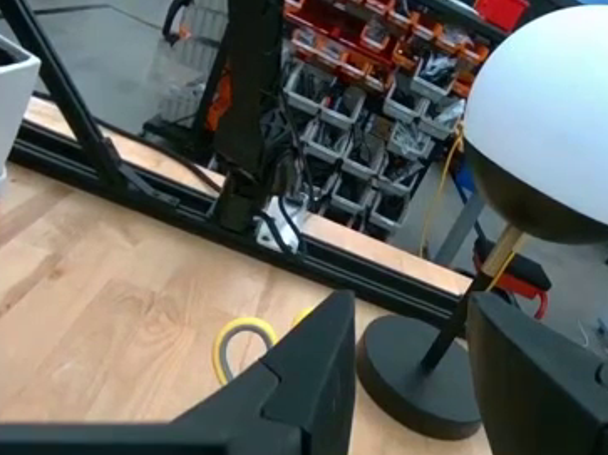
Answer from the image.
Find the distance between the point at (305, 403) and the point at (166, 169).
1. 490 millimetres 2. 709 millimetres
2

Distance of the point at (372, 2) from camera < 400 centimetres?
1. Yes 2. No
1

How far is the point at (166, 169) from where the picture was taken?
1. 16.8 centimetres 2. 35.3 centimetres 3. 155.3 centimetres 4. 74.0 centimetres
4

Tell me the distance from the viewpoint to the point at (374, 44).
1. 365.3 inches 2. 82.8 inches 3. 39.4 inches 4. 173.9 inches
2

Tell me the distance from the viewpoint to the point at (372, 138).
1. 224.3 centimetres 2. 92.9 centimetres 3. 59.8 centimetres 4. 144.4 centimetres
1

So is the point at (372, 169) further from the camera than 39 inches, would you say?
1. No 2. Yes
2

